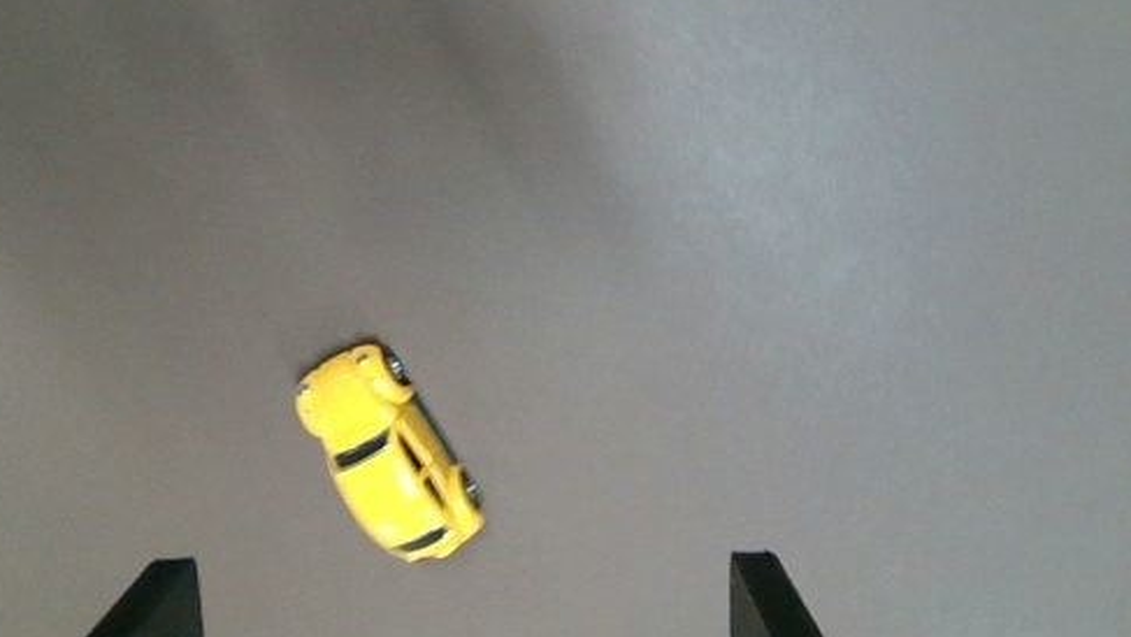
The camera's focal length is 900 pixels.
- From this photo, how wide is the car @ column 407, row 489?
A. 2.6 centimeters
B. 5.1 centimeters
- B
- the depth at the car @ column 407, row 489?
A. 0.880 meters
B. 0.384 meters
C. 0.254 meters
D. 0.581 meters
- B
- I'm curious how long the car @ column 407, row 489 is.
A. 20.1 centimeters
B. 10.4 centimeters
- B
